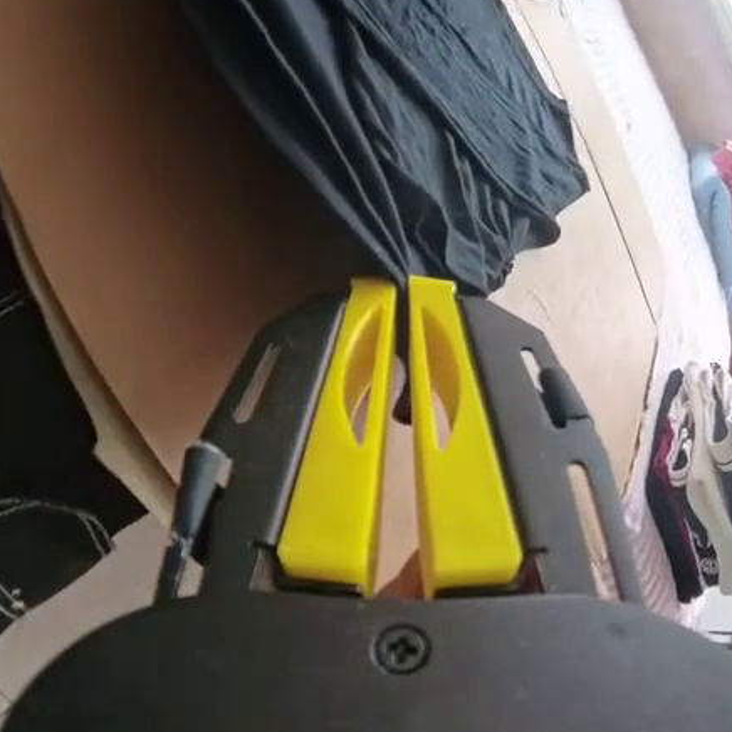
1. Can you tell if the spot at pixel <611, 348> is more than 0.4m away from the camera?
yes
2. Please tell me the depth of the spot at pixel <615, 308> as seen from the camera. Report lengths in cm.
82.1cm
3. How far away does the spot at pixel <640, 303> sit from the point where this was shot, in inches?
37.5in
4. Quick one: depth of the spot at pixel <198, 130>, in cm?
30.3cm
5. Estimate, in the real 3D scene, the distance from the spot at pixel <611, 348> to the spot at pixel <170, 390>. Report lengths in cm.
74.4cm
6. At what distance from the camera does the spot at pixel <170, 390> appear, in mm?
283mm
